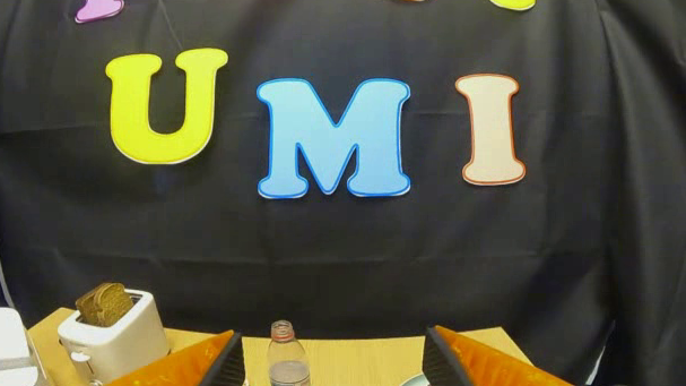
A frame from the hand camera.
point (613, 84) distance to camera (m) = 0.77
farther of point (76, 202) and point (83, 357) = point (76, 202)
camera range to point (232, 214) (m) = 0.81
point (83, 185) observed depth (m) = 0.76
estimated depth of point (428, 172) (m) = 0.82
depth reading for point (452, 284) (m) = 0.83
